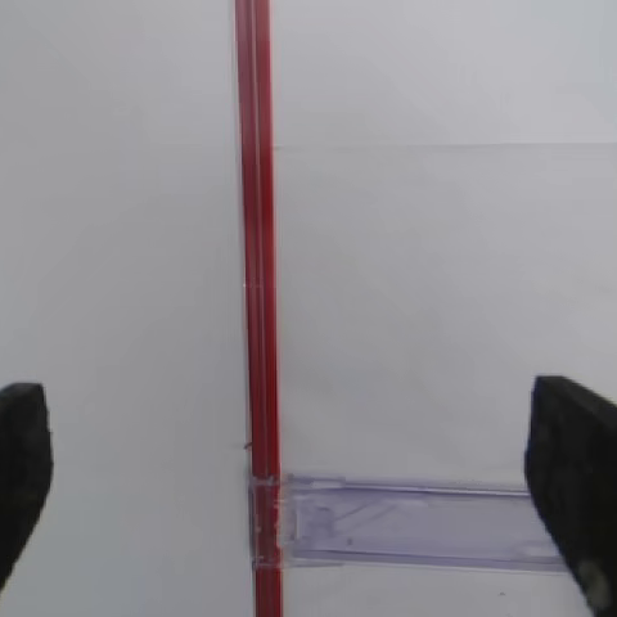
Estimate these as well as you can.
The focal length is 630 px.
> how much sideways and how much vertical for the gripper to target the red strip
0.007 m to the left, 0.127 m down
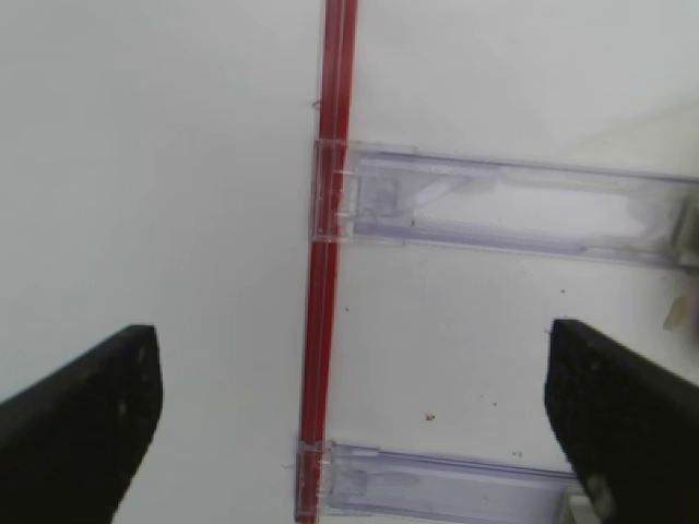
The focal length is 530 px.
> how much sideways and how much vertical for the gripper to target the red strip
0.016 m to the left, 0.065 m down
